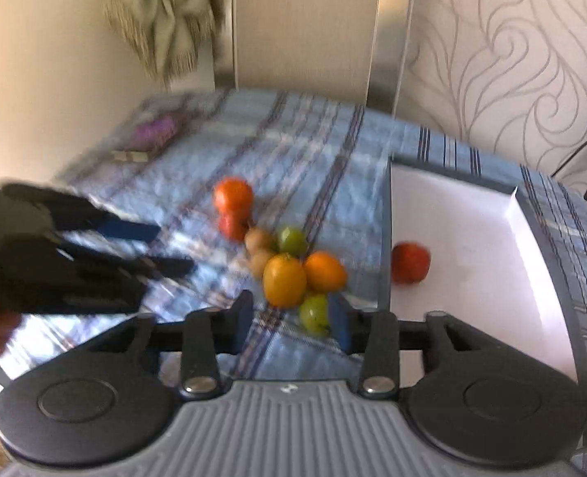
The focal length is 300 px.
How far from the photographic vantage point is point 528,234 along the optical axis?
0.833ft

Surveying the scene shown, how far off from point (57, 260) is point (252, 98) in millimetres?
429

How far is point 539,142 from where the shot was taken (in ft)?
1.465

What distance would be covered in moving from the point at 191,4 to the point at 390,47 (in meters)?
0.376

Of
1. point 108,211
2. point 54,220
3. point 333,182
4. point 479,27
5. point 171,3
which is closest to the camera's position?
point 54,220

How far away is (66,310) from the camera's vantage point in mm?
114

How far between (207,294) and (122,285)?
92 mm

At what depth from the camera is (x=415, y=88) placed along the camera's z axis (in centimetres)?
50.5

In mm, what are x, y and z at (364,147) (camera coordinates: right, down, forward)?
(98, -124, 399)

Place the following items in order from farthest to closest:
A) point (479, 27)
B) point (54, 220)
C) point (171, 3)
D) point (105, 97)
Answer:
point (105, 97) > point (171, 3) > point (479, 27) > point (54, 220)

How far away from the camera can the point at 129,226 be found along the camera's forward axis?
0.213 metres

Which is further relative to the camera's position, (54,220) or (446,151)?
(446,151)

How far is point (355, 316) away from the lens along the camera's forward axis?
9.8 cm

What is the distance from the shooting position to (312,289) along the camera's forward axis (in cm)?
22.3

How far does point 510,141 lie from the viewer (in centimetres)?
48.0

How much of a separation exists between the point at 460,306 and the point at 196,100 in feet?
1.685

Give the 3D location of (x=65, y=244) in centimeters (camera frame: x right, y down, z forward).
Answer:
(-12.9, 0.6, 13.7)

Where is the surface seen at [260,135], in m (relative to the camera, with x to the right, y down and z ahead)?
(-0.047, -0.143, 0.408)

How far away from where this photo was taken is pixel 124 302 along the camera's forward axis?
0.139 meters

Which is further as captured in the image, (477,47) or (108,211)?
(477,47)

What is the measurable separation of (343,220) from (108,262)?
0.213 meters

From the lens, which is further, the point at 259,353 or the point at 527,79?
the point at 527,79
